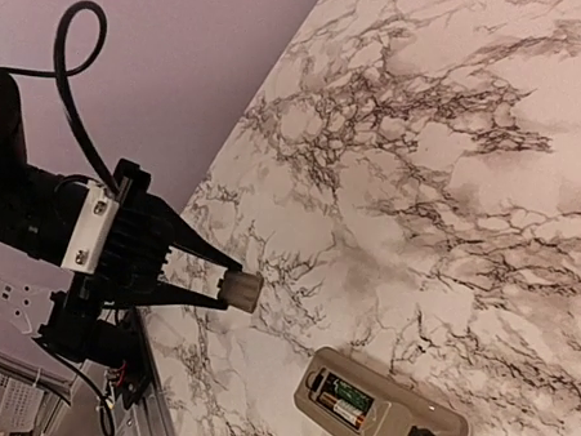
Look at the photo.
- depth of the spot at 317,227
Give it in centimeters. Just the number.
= 40.7
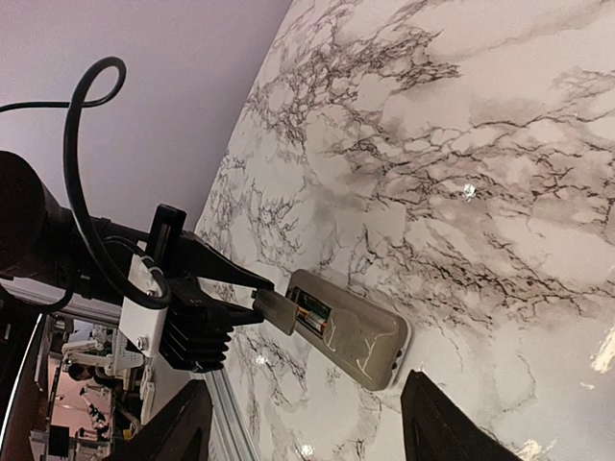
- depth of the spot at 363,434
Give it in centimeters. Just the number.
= 18.8
